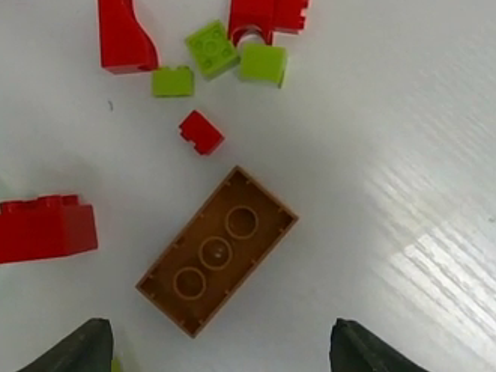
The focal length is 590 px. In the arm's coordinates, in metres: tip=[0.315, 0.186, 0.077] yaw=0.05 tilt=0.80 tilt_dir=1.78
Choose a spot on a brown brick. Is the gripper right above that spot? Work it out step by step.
Brown brick: pixel (215, 252)
Spot straight below the gripper: (260, 284)
Error right in the picture ≈ -0.016 m
Error up in the picture ≈ 0.013 m
Picture right, in the arm's axes = (cos(yaw), sin(yaw)) = (cos(0.05), sin(0.05)) = (0.999, 0.050)
Picture up, in the arm's axes = (-sin(yaw), cos(yaw)) = (-0.050, 0.999)
Move = error right × picture right + error up × picture up = -0.016 × (0.999, 0.050) + 0.013 × (-0.050, 0.999) = (-0.017, 0.012) m
New position = tip + move = (0.315, 0.186) + (-0.017, 0.012) = (0.298, 0.198) m
Distance to move = √((-0.017)² + 0.012²) = 0.021 m
Lined up (within 0.02 m)? 0.021 ≥ 0.02, so no
